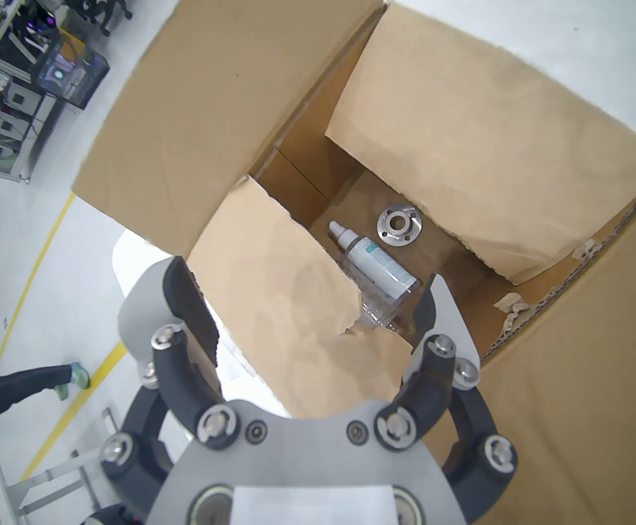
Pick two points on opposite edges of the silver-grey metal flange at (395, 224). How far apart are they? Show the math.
Real size ≈ 5.8 cm
Edge pixels: (376, 222), (422, 228)
Size in the image = √((422 − 376)² + (228 − 222)²) = 46 px
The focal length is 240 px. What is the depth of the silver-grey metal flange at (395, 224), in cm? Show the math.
Distance = focal length × real size ÷ size in the image = 240 × 5.8 ÷ 46 = 30.3 cm
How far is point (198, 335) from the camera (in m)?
0.09
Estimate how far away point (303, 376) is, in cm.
18.8
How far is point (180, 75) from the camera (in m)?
0.19
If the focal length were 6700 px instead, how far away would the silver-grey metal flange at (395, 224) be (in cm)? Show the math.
Distance = focal length × real size ÷ size in the image = 6700 × 5.8 ÷ 46 = 844.8 cm
